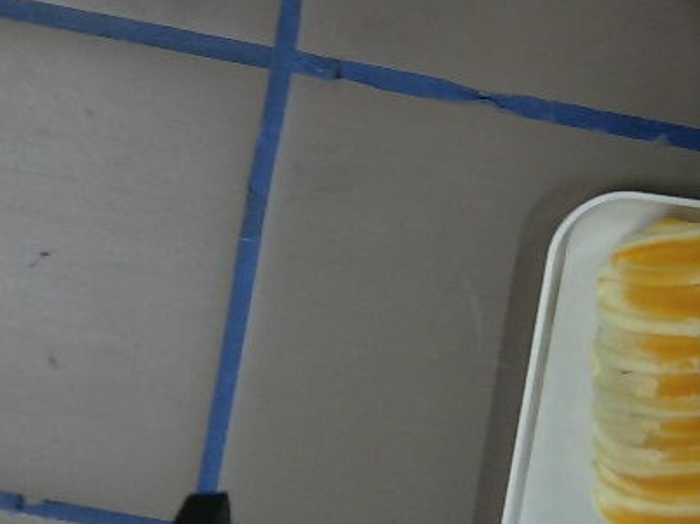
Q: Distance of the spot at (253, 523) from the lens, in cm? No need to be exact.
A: 42
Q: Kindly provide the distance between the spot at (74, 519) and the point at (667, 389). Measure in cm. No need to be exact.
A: 30
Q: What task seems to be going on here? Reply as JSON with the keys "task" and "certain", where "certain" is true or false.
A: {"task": "possibly moving a tray or the item on it within a taped-off work area", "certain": false}
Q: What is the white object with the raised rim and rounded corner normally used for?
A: Holding or carrying things
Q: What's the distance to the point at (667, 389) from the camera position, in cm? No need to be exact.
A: 34
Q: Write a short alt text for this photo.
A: A white tray holding something pale with orange stripes sits on a grey surface marked with blue tape.
